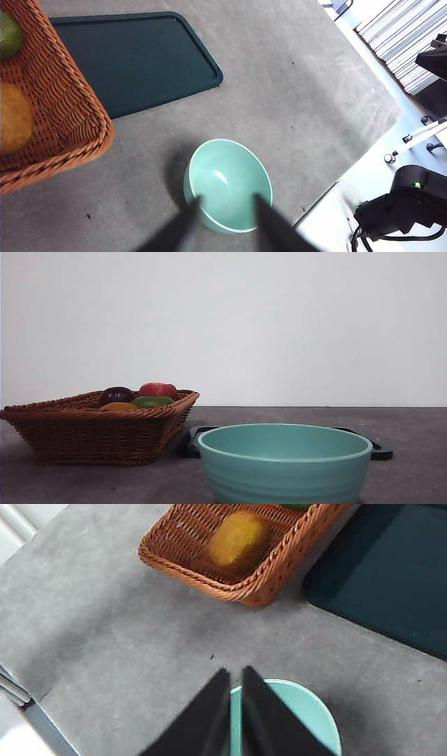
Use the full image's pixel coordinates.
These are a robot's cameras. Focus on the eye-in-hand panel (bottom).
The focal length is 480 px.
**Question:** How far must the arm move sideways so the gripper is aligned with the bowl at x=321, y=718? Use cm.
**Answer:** The off-center distance of the bowl at x=321, y=718 from the gripper centerline is 6.2 centimetres right.

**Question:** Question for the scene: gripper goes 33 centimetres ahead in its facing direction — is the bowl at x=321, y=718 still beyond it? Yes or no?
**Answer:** no

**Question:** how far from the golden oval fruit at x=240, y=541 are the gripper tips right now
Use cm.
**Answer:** The separation between the fingertips and the golden oval fruit at x=240, y=541 measures 37.8 centimetres.

